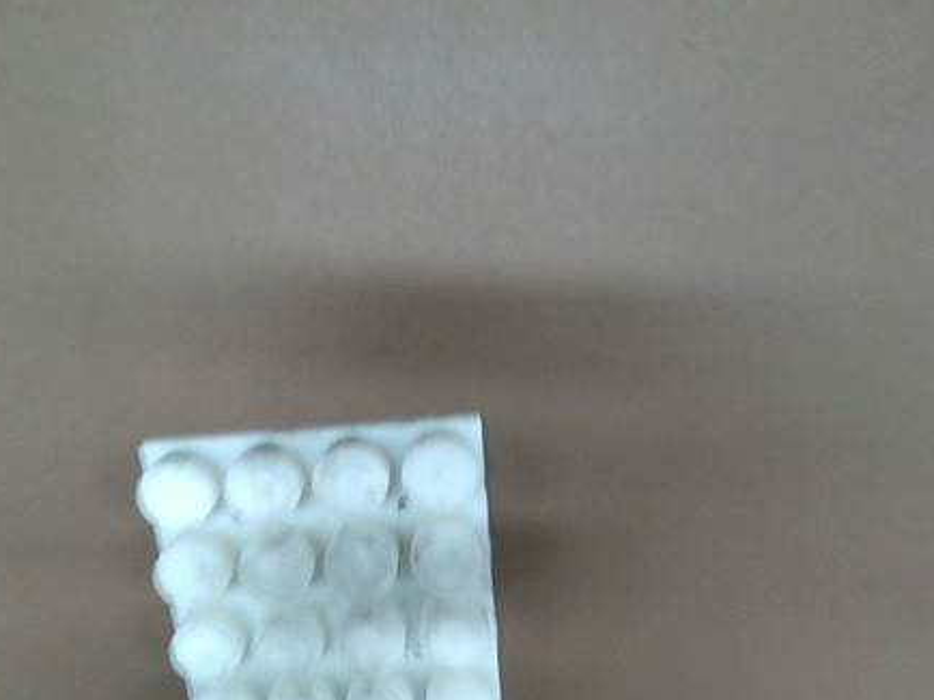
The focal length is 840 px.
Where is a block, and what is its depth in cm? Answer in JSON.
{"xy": [321, 578], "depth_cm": 32.4}
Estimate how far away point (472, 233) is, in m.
0.29
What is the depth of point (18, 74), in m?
0.28
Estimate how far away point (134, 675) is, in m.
0.34
